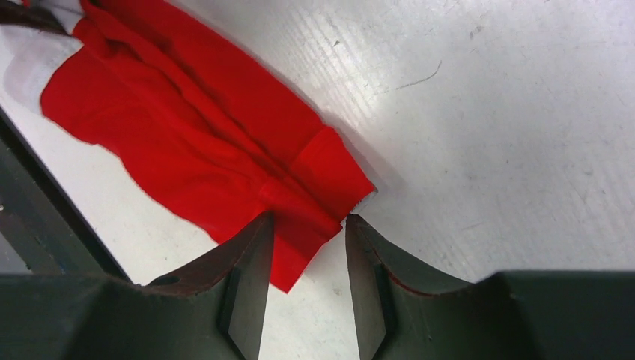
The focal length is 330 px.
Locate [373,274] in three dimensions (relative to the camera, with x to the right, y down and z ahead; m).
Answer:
(0.014, 0.023, 0.080)

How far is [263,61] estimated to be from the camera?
0.155 metres

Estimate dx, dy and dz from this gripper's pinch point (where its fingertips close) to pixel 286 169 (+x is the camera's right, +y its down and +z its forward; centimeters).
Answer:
(-1.0, -2.3, 0.5)

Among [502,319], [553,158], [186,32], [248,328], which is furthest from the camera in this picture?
[186,32]

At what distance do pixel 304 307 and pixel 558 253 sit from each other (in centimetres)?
14.2

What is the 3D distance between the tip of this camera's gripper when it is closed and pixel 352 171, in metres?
0.030

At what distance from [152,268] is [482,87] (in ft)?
0.876

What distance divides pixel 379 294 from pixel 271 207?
90mm

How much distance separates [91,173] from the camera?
0.251 meters

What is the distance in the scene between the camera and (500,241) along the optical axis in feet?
0.465

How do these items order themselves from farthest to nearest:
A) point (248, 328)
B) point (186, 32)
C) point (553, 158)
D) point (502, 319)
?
point (186, 32) → point (553, 158) → point (248, 328) → point (502, 319)

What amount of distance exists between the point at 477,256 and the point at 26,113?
1.097ft

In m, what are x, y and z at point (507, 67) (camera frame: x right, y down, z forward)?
(0.070, -0.040, 0.116)

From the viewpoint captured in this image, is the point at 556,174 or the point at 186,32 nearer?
the point at 556,174

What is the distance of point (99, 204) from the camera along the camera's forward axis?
0.861 ft

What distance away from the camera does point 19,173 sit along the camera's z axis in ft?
0.980

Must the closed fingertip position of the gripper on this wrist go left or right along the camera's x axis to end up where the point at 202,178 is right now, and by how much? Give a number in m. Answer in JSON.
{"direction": "left", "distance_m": 0.055}

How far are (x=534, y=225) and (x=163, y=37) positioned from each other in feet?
0.607

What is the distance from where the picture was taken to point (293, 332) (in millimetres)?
224

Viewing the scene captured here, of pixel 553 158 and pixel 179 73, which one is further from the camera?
pixel 179 73

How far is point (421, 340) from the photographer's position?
0.055 m

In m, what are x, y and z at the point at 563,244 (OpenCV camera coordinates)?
(0.102, 0.026, 0.131)

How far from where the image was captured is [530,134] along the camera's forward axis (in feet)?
0.398

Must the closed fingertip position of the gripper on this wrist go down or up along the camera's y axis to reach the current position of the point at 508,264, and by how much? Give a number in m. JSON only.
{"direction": "down", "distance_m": 0.020}

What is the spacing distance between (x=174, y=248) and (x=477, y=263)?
0.204 meters

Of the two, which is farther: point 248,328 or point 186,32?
point 186,32

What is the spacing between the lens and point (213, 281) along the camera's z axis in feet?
0.229
